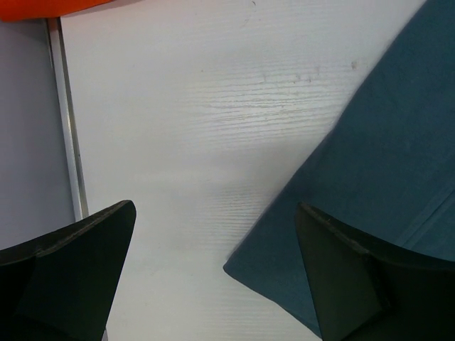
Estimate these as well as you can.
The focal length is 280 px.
After spinning the image a full circle, would the blue-grey cloth at <379, 174> lie left or right of centre?
right

Was the camera aimed too far left to have the bright orange t-shirt at <29, 12> centred?
no

Does the right half of the photo contain more or less of the blue-grey cloth at <379, 174> than the left half?
more

